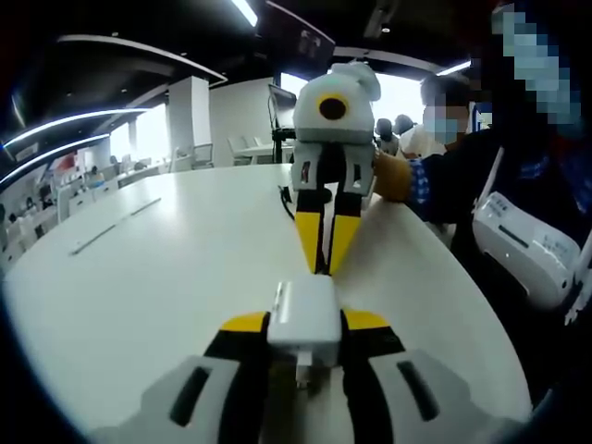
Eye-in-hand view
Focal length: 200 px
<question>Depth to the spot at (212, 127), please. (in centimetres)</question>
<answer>457.6</answer>
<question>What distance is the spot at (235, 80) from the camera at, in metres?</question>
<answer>4.098</answer>
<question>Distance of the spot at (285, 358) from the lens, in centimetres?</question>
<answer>7.5</answer>
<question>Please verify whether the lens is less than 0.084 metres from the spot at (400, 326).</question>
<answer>No.</answer>
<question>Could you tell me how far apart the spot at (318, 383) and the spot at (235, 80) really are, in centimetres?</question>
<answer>592.3</answer>
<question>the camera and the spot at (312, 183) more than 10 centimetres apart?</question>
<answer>Yes.</answer>
